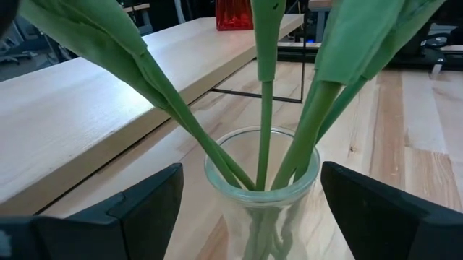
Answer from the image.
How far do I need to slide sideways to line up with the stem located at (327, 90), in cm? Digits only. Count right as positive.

1.1

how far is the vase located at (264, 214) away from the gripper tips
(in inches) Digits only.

1.0

